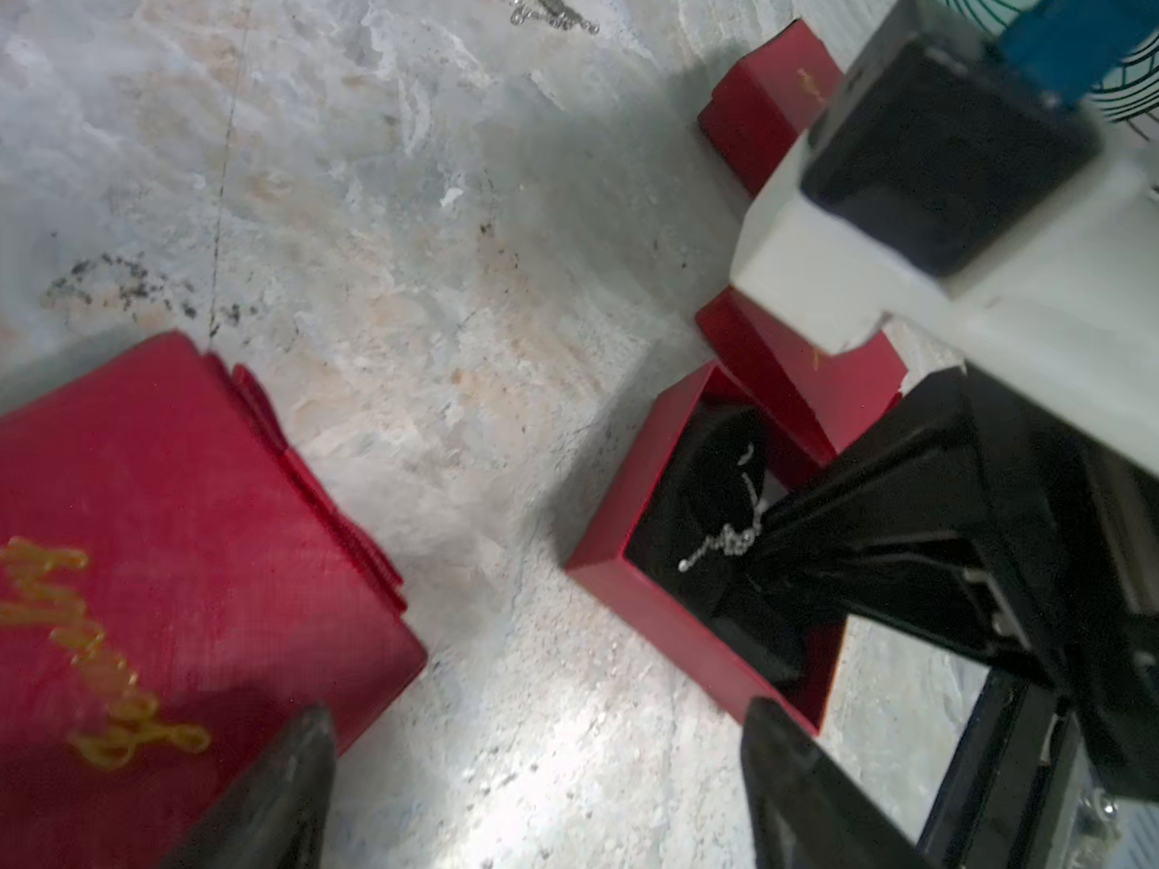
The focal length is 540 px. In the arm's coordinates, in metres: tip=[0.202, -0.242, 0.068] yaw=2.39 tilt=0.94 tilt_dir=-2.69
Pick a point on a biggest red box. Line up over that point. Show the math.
Biggest red box: pixel (65, 613)
Where the gripper would land: (437, 692)
Gap right in the image ~ -0.077 m
Gap up in the image ~ 0.016 m
Image right, in the arm's axes = (cos(yaw), sin(yaw)) = (cos(2.39), sin(2.39)) = (-0.731, 0.683)
Image up, in the arm's axes = (-sin(yaw), cos(yaw)) = (-0.683, -0.731)
Move = gap right * image right + gap up * image up = -0.077 * (-0.731, 0.683) + 0.016 * (-0.683, -0.731) = (0.045, -0.064) m
Goal = tip + move = (0.202, -0.242) + (0.045, -0.064) = (0.247, -0.306) m
Distance to move = sqrt(0.045**2 + (-0.064)**2) = 0.078 m
Already lined up (within 0.02 m)? 0.078 >= 0.02, so no
